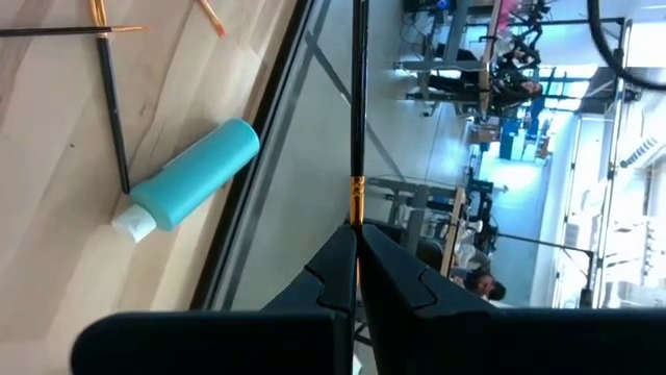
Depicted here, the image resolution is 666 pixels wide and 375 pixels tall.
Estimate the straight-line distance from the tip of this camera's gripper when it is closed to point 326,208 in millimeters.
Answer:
2356

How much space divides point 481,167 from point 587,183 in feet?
3.99

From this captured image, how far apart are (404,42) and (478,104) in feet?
3.16

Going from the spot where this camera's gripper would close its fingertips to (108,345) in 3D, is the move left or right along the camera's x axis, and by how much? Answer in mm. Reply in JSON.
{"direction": "left", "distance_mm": 34}

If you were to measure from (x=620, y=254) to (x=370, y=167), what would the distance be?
10.624ft

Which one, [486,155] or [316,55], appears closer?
[316,55]

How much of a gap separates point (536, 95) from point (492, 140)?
45.56 inches

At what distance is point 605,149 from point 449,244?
2957 millimetres

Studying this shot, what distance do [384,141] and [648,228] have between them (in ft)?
10.65

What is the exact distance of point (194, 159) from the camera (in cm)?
32.4

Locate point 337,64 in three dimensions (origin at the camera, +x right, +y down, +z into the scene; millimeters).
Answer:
(41, -816, 2299)

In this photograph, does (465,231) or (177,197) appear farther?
(465,231)

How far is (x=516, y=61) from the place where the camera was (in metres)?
3.19

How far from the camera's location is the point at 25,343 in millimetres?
255

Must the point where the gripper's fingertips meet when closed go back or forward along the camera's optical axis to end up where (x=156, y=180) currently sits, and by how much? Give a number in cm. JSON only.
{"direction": "forward", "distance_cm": 19.1}

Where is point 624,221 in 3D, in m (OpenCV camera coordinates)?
(3.451, 0.433, 3.944)

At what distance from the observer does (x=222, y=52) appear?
0.37 meters

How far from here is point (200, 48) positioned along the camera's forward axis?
1.144ft

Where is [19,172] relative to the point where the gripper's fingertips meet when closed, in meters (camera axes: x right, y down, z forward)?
(-0.229, -0.027, 0.126)

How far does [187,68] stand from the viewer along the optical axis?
340 mm

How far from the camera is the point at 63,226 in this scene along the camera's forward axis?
26.4 cm

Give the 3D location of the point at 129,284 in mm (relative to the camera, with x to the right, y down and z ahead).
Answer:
(-193, 96, 321)

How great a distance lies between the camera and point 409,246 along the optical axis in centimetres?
261.2

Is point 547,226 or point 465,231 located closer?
point 465,231

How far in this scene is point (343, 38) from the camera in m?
2.32

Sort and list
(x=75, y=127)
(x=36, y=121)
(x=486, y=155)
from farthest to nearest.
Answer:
(x=486, y=155) → (x=75, y=127) → (x=36, y=121)

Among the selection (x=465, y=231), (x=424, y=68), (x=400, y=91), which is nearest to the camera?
(x=465, y=231)
